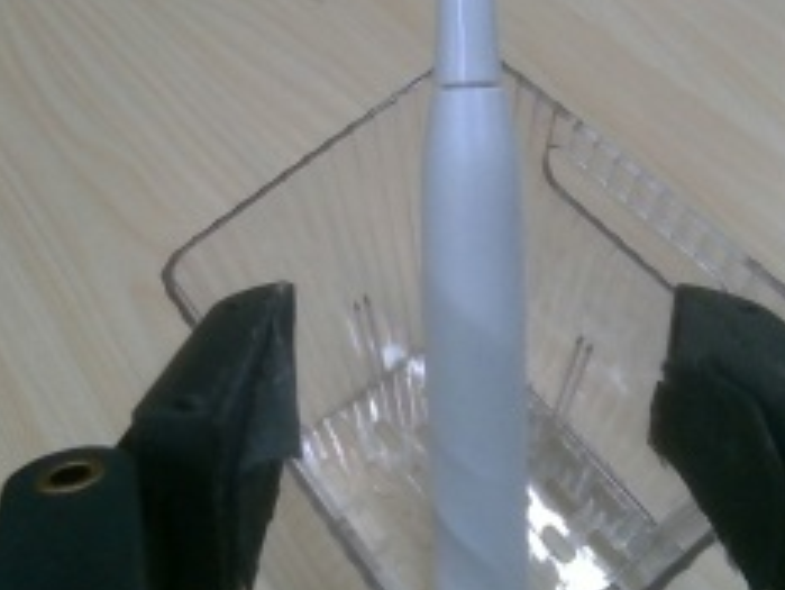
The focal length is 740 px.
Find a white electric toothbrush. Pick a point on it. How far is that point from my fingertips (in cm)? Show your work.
Where the fingertips would meet: at (471, 328), depth ≈ 11.2 cm
White electric toothbrush: at (469, 146), depth ≈ 15.3 cm
Forward = object depth − fingertip depth = 15.3 − 11.2 = 4.1 cm
Right of the fingertips ≈ 0.3 cm
Down from the fingertips ≈ -3.6 cm
Total distance = √(forward² + right² + down²) = √(4.1² + 0.3² + (-3.6)²) = 5.5 cm
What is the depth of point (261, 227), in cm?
16.6
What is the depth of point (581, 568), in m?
0.218
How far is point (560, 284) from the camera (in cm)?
19.5
